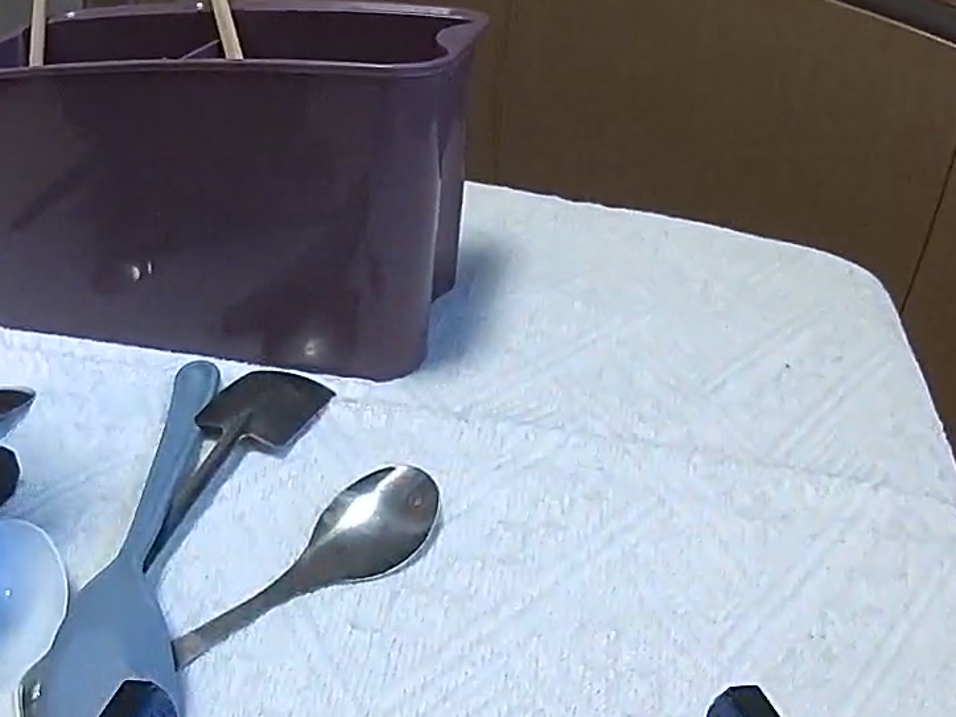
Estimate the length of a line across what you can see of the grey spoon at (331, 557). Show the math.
True span ≈ 7.3 cm
Endpoints: (209, 650), (433, 482)
Apparent span = sqrt((433 - 209)^2 + (650 - 482)^2) = 280 px
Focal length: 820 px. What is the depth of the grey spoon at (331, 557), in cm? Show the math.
Distance = focal length * true span / apparent span = 820 * 7.3 / 280 = 21.4 cm
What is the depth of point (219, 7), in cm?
25.1
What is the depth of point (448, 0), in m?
0.747
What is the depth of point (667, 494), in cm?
23.1
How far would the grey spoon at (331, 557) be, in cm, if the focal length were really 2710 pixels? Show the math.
Distance = focal length * true span / apparent span = 2710 * 7.3 / 280 = 70.7 cm
